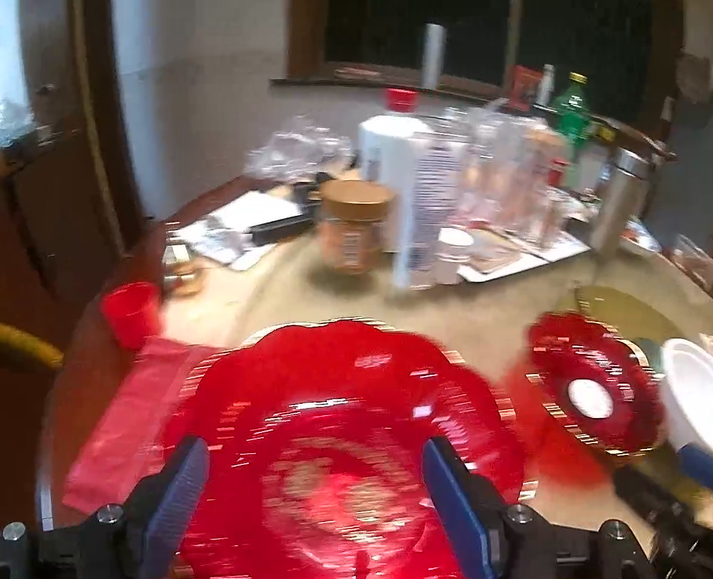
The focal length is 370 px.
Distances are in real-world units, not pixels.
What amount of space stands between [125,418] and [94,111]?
148.4cm

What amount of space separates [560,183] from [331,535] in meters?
0.497

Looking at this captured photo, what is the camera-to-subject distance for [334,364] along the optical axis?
234 millimetres

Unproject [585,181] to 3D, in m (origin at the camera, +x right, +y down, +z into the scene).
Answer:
(1.014, -0.508, 1.343)

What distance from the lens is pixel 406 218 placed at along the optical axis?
329 mm

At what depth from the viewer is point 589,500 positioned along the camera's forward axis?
0.222 metres

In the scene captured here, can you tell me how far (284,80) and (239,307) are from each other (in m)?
1.305

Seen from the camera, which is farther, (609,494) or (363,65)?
(363,65)

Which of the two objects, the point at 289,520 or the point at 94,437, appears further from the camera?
the point at 94,437

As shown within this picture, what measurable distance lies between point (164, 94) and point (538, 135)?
155.7 centimetres

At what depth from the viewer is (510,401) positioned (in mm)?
301

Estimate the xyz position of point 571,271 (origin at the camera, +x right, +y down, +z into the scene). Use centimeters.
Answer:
(33.7, -3.9, 50.5)

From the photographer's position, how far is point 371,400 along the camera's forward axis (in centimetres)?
23.1

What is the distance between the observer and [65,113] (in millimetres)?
885

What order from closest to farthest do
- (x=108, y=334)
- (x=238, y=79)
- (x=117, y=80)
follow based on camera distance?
(x=108, y=334) < (x=117, y=80) < (x=238, y=79)

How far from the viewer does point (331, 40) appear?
1.342 metres

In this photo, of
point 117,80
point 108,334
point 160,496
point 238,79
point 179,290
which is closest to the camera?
point 160,496

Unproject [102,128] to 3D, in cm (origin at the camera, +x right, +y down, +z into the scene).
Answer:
(-100.2, -71.6, 114.0)

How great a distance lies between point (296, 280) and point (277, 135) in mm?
318

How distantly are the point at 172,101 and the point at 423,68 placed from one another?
109.9 cm

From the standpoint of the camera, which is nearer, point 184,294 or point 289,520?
point 289,520

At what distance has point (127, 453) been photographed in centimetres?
20.6

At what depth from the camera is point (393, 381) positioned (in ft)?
0.761
